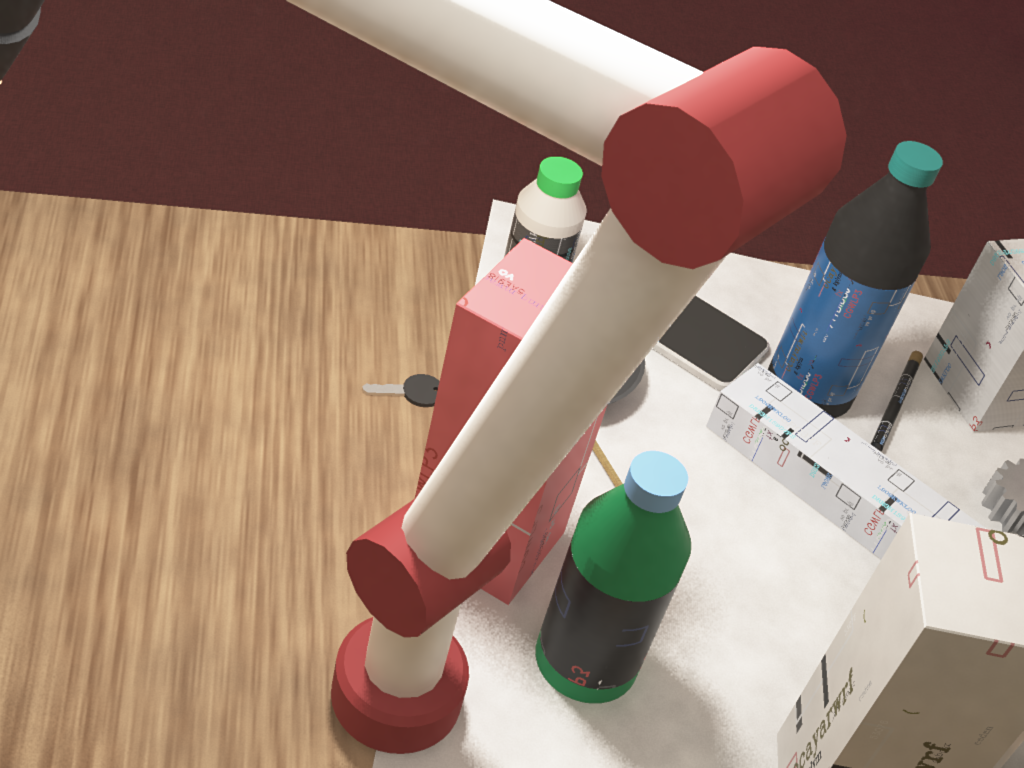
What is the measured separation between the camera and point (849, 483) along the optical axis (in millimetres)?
919

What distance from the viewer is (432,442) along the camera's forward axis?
797 mm

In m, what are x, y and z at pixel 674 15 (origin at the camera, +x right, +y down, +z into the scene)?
(0.345, -0.783, 3.037)

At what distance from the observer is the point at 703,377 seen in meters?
1.01

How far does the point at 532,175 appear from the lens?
254.5 centimetres

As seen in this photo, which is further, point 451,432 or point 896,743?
point 451,432

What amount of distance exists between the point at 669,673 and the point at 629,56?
46.1 centimetres

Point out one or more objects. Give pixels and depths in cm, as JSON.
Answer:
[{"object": "pen", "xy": [896, 400], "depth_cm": 102.5}, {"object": "box", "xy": [823, 460], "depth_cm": 92.9}]

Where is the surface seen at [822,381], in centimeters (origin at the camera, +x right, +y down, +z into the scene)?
(21.4, -0.2, 98.4)

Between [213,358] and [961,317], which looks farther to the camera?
[961,317]

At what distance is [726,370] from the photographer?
1.01m

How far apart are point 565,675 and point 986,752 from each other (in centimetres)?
22.7

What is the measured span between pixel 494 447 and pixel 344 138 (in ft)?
6.59

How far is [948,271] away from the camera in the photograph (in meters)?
2.58

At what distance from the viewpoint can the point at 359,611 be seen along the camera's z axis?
0.82 metres

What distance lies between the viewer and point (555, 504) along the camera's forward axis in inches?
32.30

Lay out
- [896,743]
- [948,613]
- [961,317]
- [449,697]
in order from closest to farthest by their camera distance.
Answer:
[948,613] → [896,743] → [449,697] → [961,317]

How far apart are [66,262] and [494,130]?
170.6 cm
